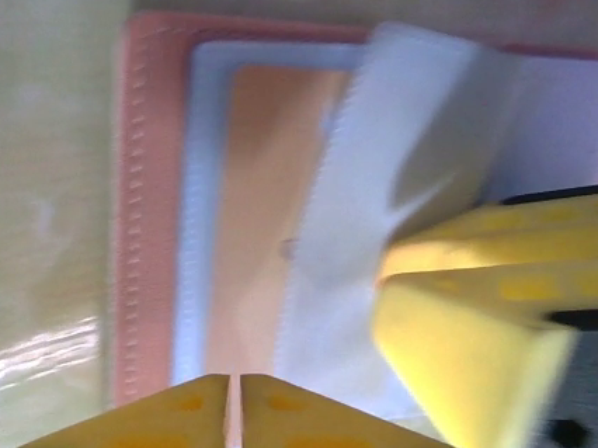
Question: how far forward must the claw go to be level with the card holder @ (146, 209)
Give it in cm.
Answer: 2.3 cm

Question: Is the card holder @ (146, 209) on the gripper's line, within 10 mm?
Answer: nope

